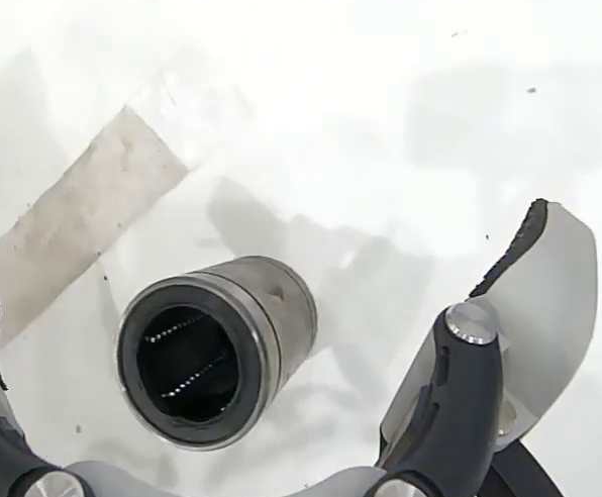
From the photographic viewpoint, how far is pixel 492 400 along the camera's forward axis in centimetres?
8.1

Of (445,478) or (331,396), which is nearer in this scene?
(445,478)

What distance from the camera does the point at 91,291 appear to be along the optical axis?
234 mm

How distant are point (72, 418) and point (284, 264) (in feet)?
0.452

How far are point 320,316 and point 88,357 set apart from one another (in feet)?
0.393

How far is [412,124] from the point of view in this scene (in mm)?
185

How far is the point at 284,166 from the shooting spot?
0.200m

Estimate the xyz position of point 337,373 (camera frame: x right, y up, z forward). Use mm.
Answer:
(13, -50, 203)

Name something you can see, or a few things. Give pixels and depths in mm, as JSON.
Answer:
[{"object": "dark metal cylinder", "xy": [213, 361], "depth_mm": 171}]

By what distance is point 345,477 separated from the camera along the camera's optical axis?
7.0 centimetres

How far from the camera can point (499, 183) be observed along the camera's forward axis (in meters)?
0.179

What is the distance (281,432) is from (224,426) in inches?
2.92

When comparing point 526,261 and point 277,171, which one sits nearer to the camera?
point 526,261

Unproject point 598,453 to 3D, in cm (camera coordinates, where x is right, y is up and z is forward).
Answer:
(10.1, -7.0, 18.0)

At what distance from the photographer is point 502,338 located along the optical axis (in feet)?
0.293

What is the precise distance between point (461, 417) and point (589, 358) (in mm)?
124

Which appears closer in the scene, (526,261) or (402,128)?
(526,261)

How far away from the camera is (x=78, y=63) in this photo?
22.5 centimetres
